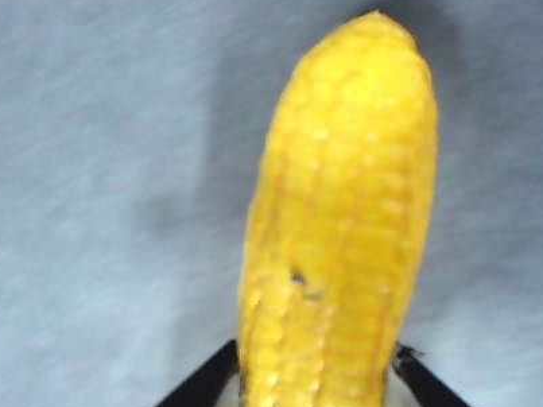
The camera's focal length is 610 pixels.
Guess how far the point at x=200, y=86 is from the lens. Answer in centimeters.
Close to 13.7 cm.
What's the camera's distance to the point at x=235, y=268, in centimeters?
I'd estimate 14.8 cm.
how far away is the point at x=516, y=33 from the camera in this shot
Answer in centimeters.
About 12.8 cm from the camera.
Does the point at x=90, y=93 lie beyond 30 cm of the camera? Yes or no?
no
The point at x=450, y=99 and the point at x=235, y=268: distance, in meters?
It comes to 0.064 m.
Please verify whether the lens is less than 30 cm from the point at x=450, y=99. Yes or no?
yes
